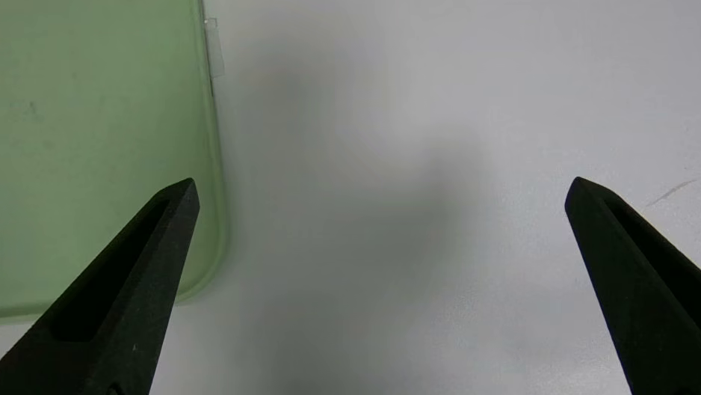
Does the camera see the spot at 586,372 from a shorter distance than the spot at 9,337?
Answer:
Yes.
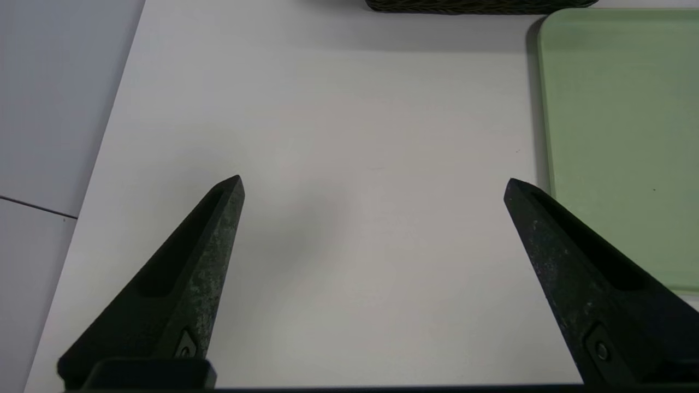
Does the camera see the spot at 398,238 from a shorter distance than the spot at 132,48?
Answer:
Yes.
